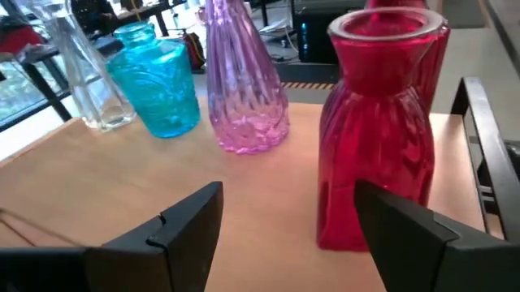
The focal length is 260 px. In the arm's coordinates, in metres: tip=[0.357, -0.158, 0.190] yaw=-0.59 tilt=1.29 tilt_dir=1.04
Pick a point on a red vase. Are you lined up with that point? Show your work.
Red vase: pixel (376, 138)
Spot straight below the gripper: (305, 261)
Gap right in the image: about 0.039 m
Gap up in the image: about 0.013 m
Image right, in the arm's axes = (cos(yaw), sin(yaw)) = (cos(-0.59), sin(-0.59)) = (0.831, -0.556)
Image up, in the arm's axes = (-sin(yaw), cos(yaw)) = (0.556, 0.831)
Move = gap right * image right + gap up * image up = 0.039 * (0.831, -0.556) + 0.013 * (0.556, 0.831) = (0.040, -0.011) m
New position = tip + move = (0.357, -0.158) + (0.040, -0.011) = (0.397, -0.169) m
Length of the move = sqrt(0.040^2 + (-0.011)^2) = 0.041 m
Lined up (within 0.02 m)? 0.041 >= 0.02, so no
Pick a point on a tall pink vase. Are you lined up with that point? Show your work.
Tall pink vase: pixel (246, 98)
Spot straight below the gripper: (305, 261)
Gap right in the image: about -0.026 m
Gap up in the image: about 0.102 m
Image right, in the arm's axes = (cos(yaw), sin(yaw)) = (cos(-0.59), sin(-0.59)) = (0.831, -0.556)
Image up, in the arm's axes = (-sin(yaw), cos(yaw)) = (0.556, 0.831)
Move = gap right * image right + gap up * image up = -0.026 * (0.831, -0.556) + 0.102 * (0.556, 0.831) = (0.035, 0.099) m
New position = tip + move = (0.357, -0.158) + (0.035, 0.099) = (0.392, -0.059) m
Length of the move = sqrt(0.035^2 + 0.099^2) = 0.105 m
Lined up (within 0.02 m)? 0.105 >= 0.02, so no
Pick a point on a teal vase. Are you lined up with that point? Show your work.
Teal vase: pixel (149, 68)
Spot straight below the gripper: (305, 261)
Gap right in the image: about -0.102 m
Gap up in the image: about 0.131 m
Image right, in the arm's axes = (cos(yaw), sin(yaw)) = (cos(-0.59), sin(-0.59)) = (0.831, -0.556)
Image up, in the arm's axes = (-sin(yaw), cos(yaw)) = (0.556, 0.831)
Move = gap right * image right + gap up * image up = -0.102 * (0.831, -0.556) + 0.131 * (0.556, 0.831) = (-0.012, 0.166) m
New position = tip + move = (0.357, -0.158) + (-0.012, 0.166) = (0.345, 0.008) m
Length of the move = sqrt((-0.012)^2 + 0.166^2) = 0.166 m
Lined up (within 0.02 m)? 0.166 >= 0.02, so no
